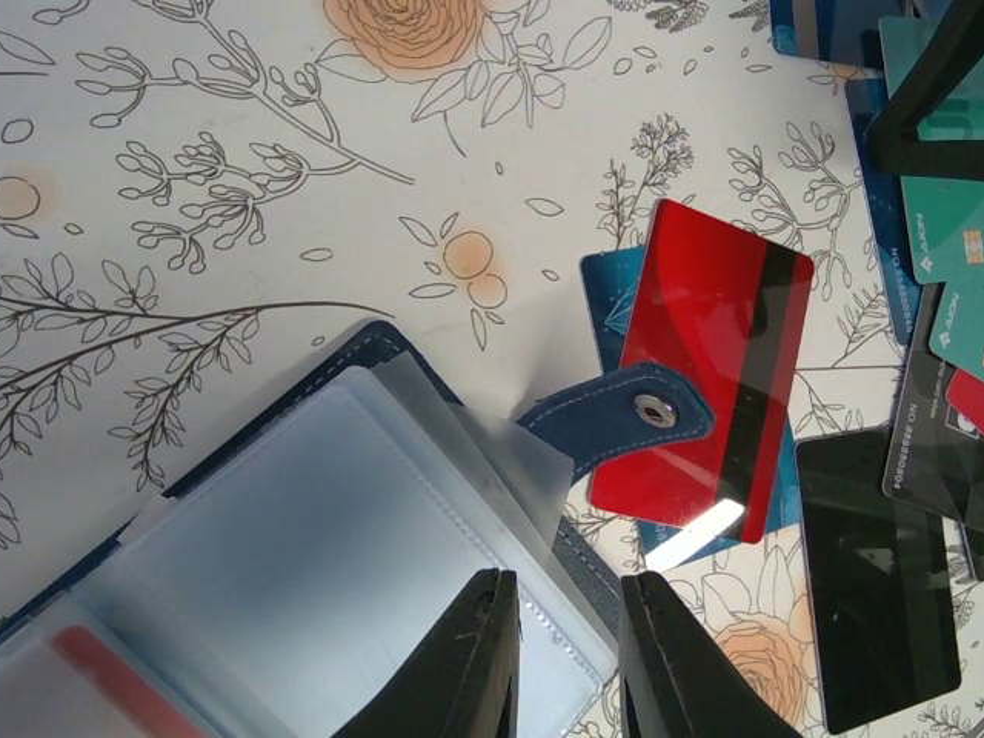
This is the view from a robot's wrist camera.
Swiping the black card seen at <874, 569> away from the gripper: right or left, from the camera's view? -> Right.
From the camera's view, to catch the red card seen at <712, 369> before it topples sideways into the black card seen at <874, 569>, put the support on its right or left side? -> Right.
